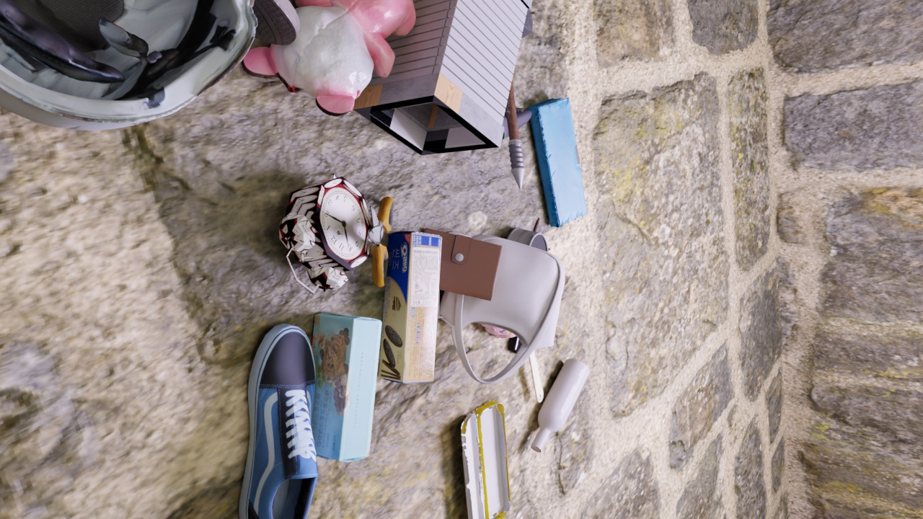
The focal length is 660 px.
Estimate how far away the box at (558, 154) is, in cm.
123.6
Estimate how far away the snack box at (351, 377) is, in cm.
81.9
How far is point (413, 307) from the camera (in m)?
0.892
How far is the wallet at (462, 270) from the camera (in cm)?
97.4
